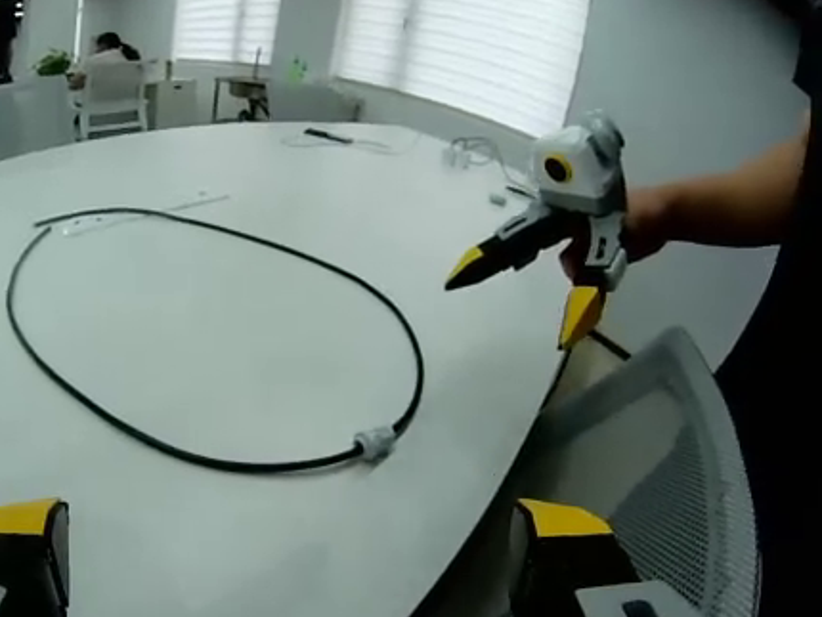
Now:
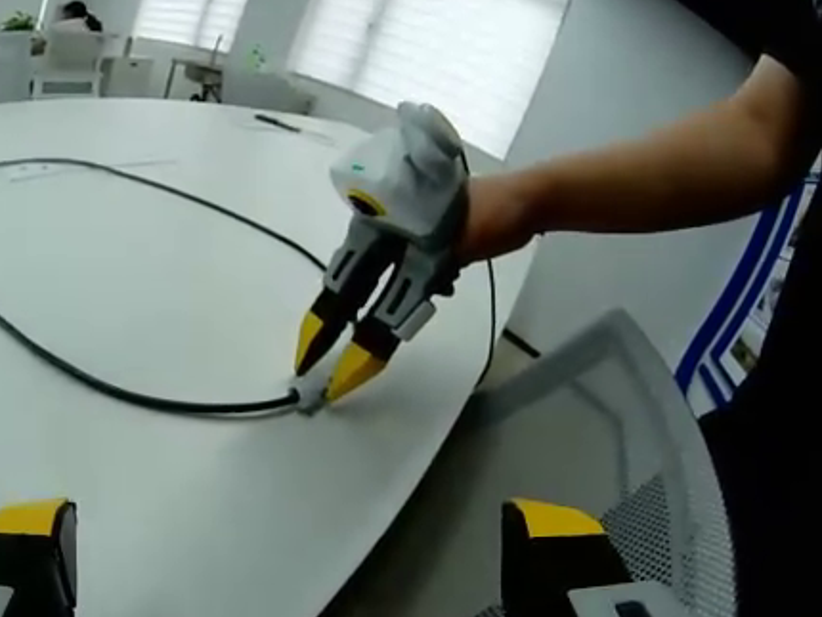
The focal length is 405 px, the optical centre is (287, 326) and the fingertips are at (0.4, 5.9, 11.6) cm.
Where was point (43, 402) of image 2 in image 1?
[118, 469]
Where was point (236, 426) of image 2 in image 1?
[303, 483]
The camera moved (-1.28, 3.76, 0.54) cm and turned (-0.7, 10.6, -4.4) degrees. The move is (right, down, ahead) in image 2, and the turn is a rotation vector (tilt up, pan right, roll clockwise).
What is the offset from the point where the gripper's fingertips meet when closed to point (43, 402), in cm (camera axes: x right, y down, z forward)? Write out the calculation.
In image 1: (118, 469)
Lens distortion: too large to triangulate
Depth by eye ≈ 21.9 cm
Right of the camera ≈ -15.4 cm
Down from the camera ≈ 4.8 cm
Offset = (right, down, depth) - fingertips = (-15.4, 4.8, 21.9) - (0.4, 5.9, 11.6) = (-15.8, -1.1, 10.3) cm
Would the fingertips close on that exact spot? no
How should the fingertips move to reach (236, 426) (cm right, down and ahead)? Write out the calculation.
In image 1: (303, 483)
Lens distortion: too large to triangulate
Depth by eye ≈ 25.9 cm
Right of the camera ≈ -3.4 cm
Down from the camera ≈ 6.6 cm
Offset = (right, down, depth) - fingertips = (-3.4, 6.6, 25.9) - (0.4, 5.9, 11.6) = (-3.8, 0.7, 14.3) cm
Would the fingertips close on that exact spot? no
